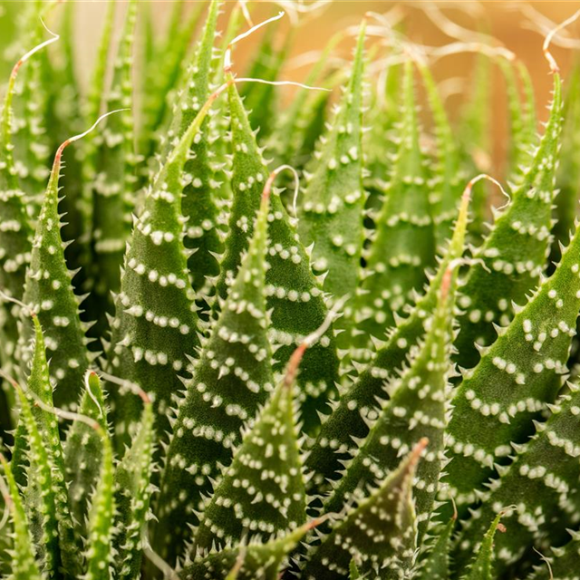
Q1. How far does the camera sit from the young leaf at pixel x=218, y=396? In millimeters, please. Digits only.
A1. 121

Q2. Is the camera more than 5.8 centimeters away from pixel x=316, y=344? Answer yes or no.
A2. Yes.

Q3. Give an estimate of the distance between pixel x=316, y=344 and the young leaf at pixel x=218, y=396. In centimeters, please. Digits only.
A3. 1.3

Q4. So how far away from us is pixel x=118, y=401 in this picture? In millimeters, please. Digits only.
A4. 137

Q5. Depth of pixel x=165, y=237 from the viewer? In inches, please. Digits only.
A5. 4.8

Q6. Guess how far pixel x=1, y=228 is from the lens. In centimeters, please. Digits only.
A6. 13.8

